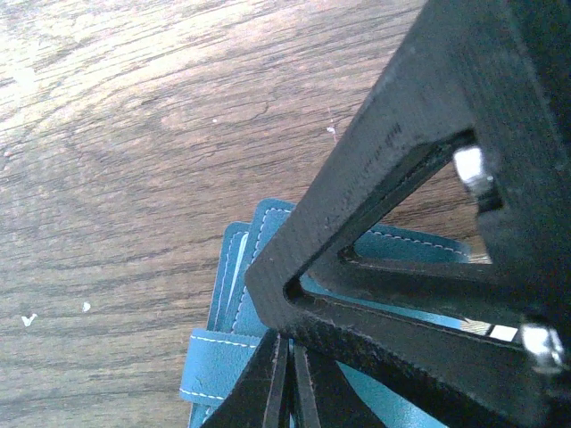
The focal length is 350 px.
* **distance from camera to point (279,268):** 0.08 m
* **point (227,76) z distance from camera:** 0.15 m
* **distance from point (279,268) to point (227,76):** 0.10 m
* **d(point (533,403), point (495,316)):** 0.04 m
